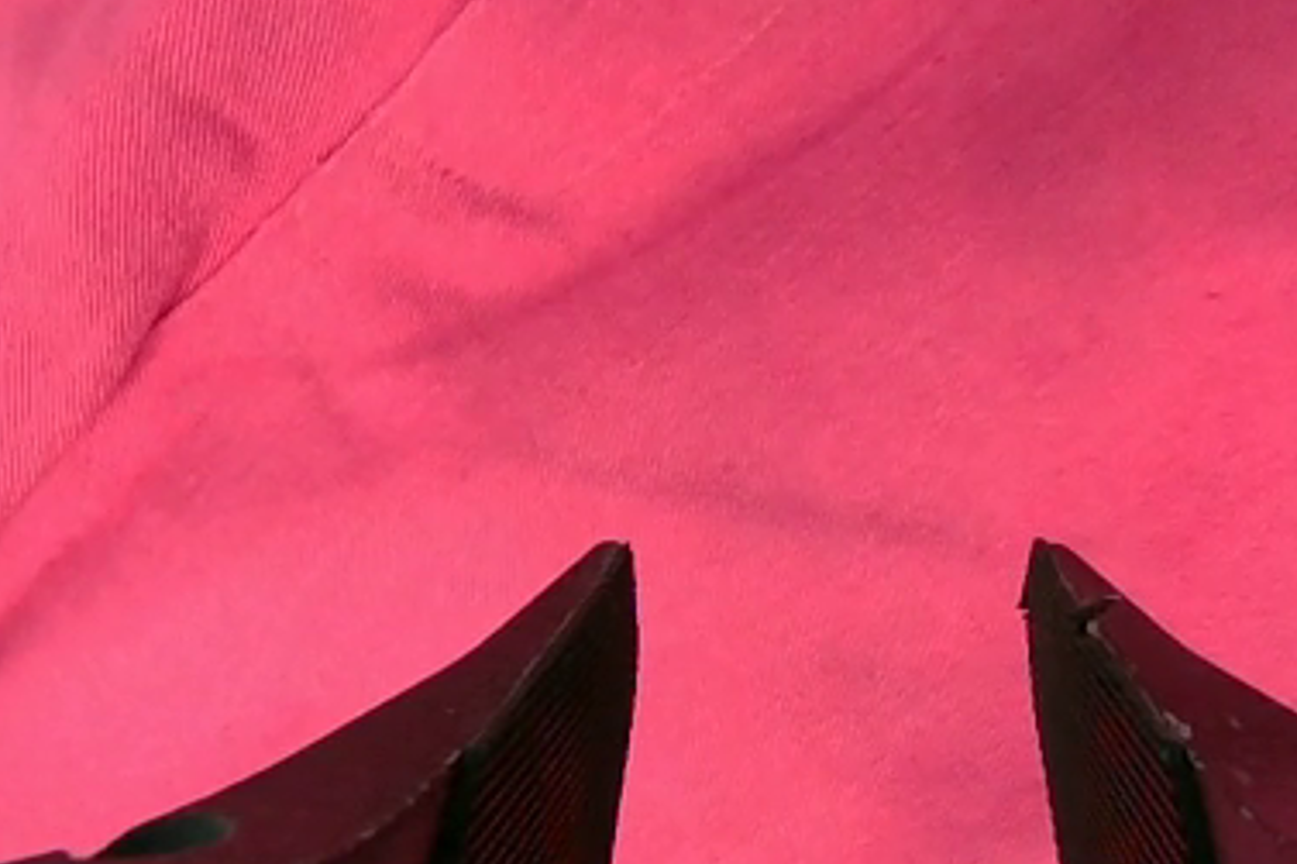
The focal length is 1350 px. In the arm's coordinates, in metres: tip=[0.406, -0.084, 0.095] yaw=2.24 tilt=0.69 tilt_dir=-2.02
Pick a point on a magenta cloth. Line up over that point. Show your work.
Magenta cloth: pixel (823, 77)
Where the gripper would land: (1001, 393)
Error right in the picture ≈ -0.029 m
Error up in the picture ≈ 0.051 m
Picture right, in the arm's axes = (cos(yaw), sin(yaw)) = (cos(2.24), sin(2.24)) = (-0.620, 0.784)
Picture up, in the arm's axes = (-sin(yaw), cos(yaw)) = (-0.784, -0.620)
Move = error right · picture right + error up · picture up = -0.029 · (-0.620, 0.784) + 0.051 · (-0.784, -0.620) = (-0.022, -0.054) m
New position = tip + move = (0.406, -0.084) + (-0.022, -0.054) = (0.384, -0.138) m
Distance to move = √((-0.022)² + (-0.054)²) = 0.058 m
Lined up to begin with (within 0.02 m)? 0.058 ≥ 0.02, so no
